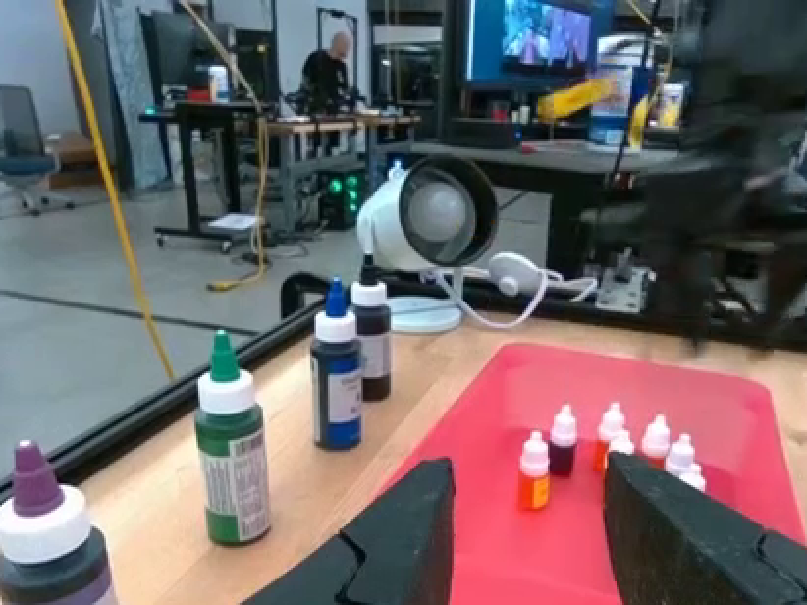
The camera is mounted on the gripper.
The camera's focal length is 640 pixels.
Prompt: From the camera's perspective, should a hand pushing the green-capped bottle seen at x=230, y=413 sideways toward the gripper start on its right or left side?
Response: left

Prompt: If a laser dot intended for the small food coloring bottle seen at x=535, y=480 fell on the green-capped bottle seen at x=230, y=413, would the dot be off to the right or left of where it should be?
Response: left

Prompt: With the camera turning leftward, would whatever is at the centre of the current view leave the shot later or earlier than the small food coloring bottle seen at x=535, y=480?
Response: later

